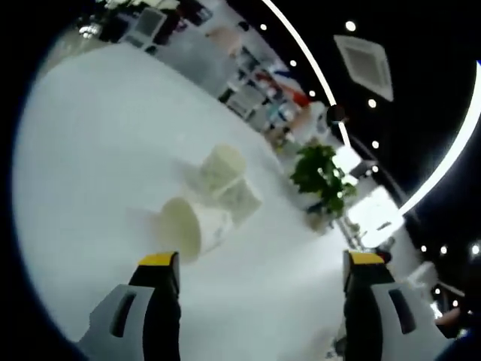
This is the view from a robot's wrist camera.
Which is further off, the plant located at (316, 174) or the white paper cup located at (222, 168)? plant
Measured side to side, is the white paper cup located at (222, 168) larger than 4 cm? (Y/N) Y.
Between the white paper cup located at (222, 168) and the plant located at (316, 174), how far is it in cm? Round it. 51
